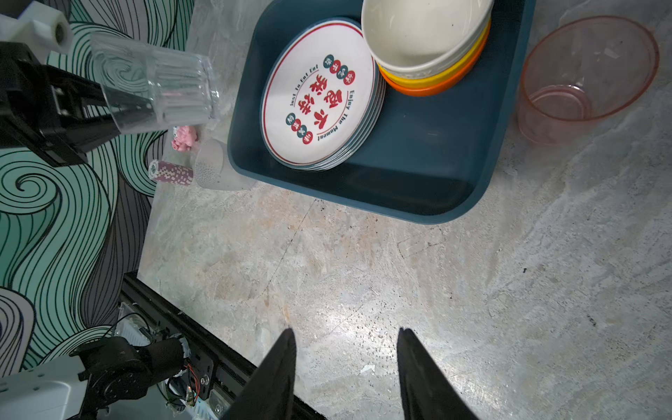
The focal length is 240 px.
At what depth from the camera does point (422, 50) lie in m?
0.252

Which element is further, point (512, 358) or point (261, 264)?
point (261, 264)

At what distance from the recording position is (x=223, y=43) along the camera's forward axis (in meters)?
0.521

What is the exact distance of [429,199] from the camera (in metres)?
0.279

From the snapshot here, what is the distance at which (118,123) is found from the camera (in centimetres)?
23.5

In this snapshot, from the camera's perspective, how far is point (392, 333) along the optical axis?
0.943 ft

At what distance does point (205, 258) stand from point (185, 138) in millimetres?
240

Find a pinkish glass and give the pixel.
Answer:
[585,76]

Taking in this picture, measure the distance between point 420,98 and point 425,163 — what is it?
7.9 centimetres

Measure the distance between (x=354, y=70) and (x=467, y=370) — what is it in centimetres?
35.7

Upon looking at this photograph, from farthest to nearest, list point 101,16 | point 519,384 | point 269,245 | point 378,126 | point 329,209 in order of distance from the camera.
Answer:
point 101,16, point 269,245, point 329,209, point 378,126, point 519,384

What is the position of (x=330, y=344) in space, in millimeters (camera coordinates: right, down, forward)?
(-21, 178, 325)

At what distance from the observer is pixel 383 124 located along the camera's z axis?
31.8 cm

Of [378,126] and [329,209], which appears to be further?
[329,209]

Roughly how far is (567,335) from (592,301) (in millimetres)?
36

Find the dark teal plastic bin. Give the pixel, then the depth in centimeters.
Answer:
[418,163], 29.1 centimeters

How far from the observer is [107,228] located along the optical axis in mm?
570

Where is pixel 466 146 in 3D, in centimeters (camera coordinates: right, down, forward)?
(13.5, -6.4, 26.6)

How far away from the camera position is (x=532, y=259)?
0.233 m
